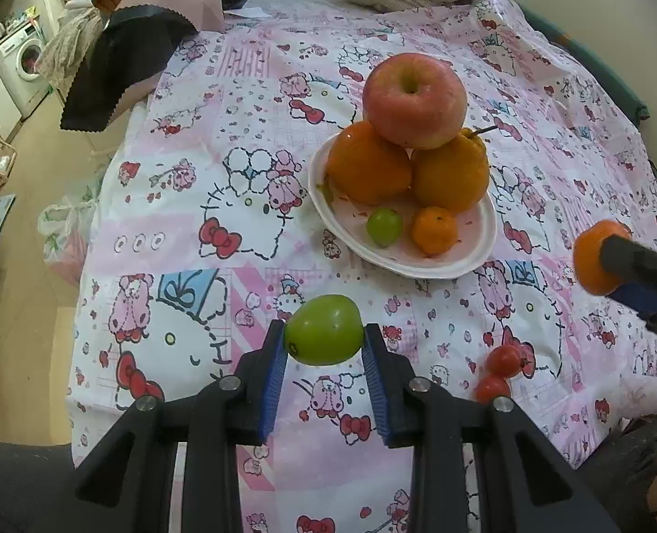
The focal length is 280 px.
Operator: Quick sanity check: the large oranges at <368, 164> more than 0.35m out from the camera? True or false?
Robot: False.
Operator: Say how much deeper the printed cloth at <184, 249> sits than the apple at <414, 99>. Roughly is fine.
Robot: Approx. 0.05m.
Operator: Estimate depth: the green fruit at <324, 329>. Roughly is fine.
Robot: Approx. 0.11m.
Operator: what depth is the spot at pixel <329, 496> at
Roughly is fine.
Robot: Approx. 0.15m.
